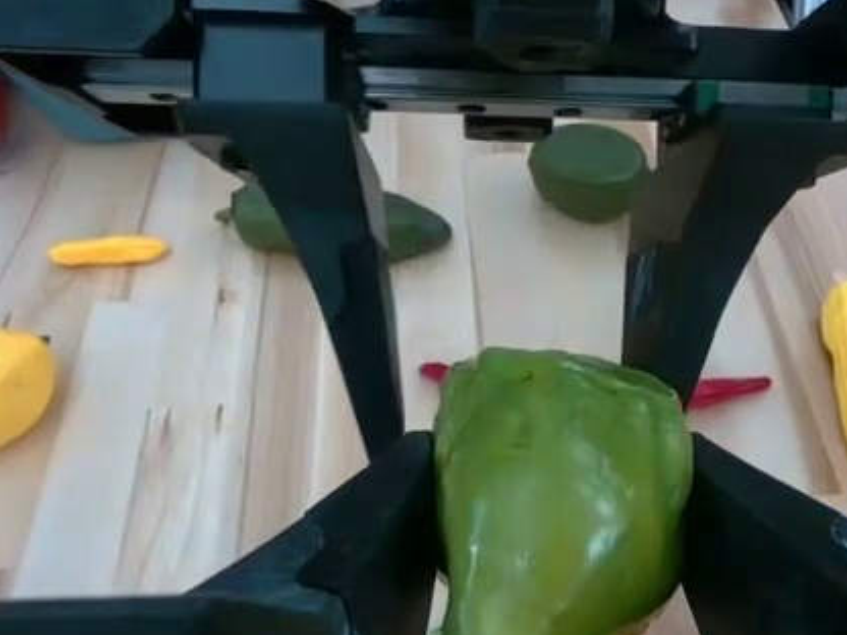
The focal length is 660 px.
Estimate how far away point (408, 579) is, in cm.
8.1
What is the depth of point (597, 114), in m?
0.142
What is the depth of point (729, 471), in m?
0.089
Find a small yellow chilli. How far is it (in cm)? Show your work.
Pixel: (108, 251)
Edge pixels: (49, 251), (167, 251)
Size in the image = 167 - 49 = 118 px
True size: about 6.6 cm
Distance = focal length * true size / size in the image = 660 * 6.6 / 118 = 36.9 cm
